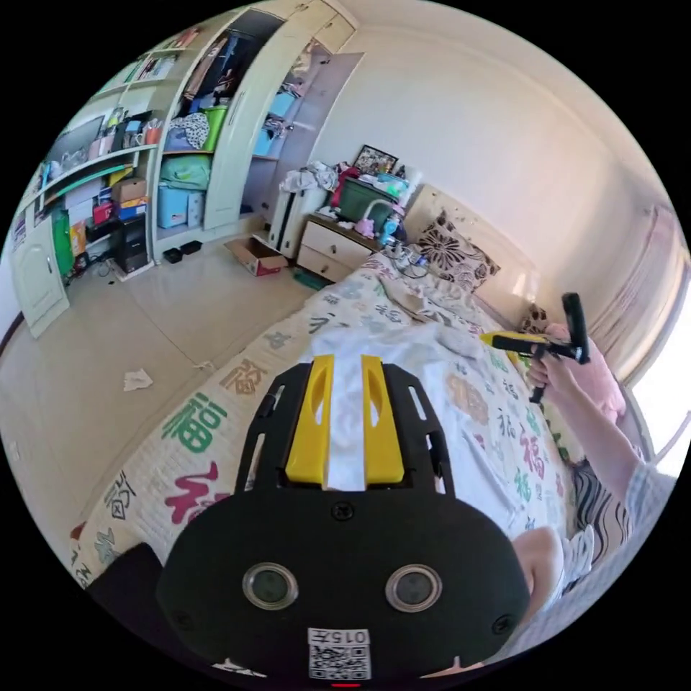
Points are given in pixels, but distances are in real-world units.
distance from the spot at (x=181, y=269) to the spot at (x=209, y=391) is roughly 123 centimeters
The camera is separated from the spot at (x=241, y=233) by 148 centimeters.
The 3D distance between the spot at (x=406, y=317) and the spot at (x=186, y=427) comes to 66 centimeters.
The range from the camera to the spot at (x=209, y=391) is 27 centimeters.
